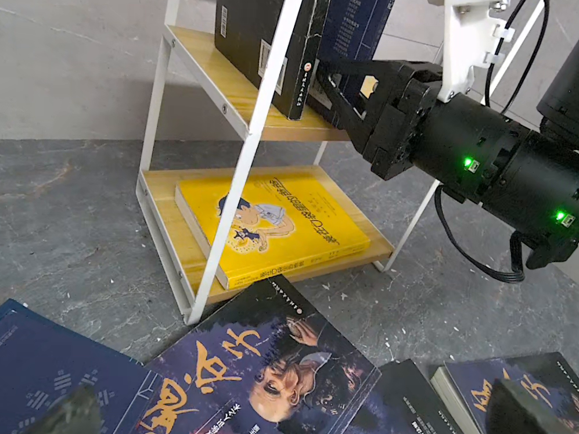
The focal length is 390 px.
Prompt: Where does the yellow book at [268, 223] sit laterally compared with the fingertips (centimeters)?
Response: Close to 3.0 centimeters left.

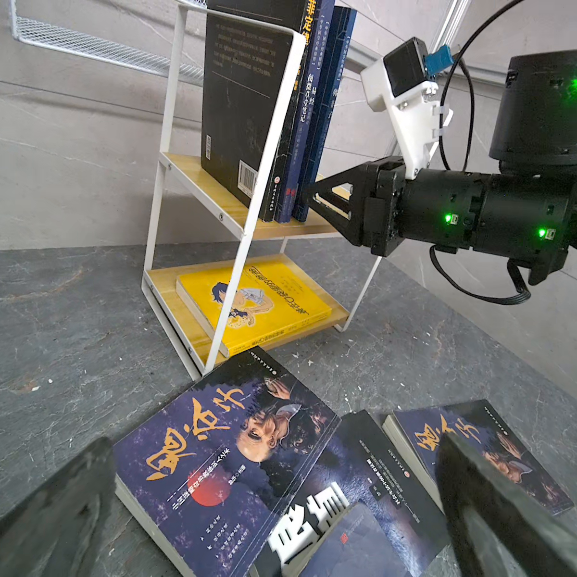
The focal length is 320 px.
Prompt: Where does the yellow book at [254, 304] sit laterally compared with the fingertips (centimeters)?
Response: Close to 3.3 centimeters left.

